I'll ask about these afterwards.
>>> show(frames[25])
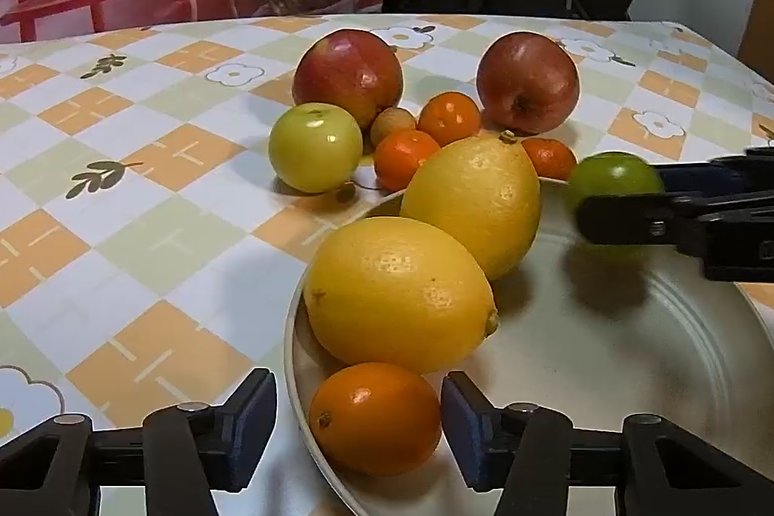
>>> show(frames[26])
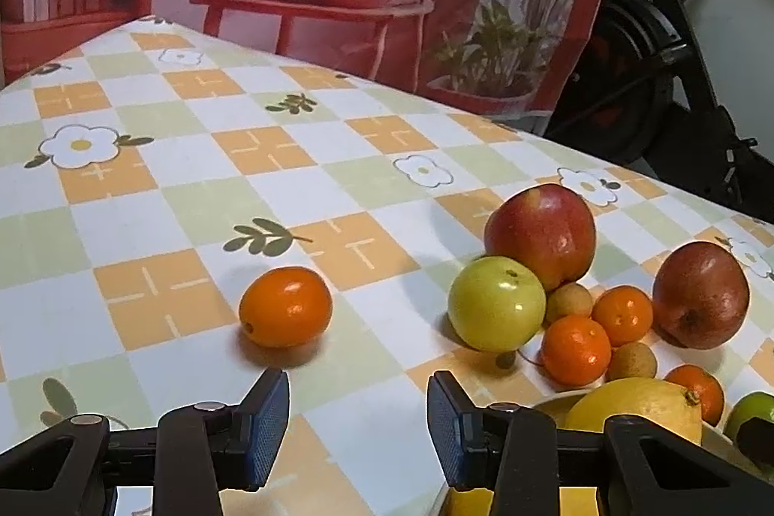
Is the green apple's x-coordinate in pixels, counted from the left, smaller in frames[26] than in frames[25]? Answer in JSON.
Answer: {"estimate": "no"}
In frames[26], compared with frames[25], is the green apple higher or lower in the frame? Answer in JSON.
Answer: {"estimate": "lower"}
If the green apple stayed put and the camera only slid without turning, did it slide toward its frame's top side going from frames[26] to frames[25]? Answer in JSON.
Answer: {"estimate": "no"}
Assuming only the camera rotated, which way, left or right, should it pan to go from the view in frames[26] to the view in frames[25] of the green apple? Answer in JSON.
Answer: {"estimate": "right"}
